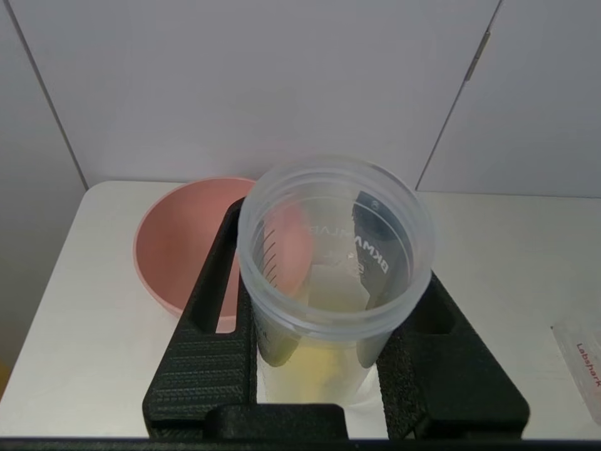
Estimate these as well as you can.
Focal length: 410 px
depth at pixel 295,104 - 40 cm
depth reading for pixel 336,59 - 36 cm
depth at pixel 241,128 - 42 cm
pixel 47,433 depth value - 31 cm
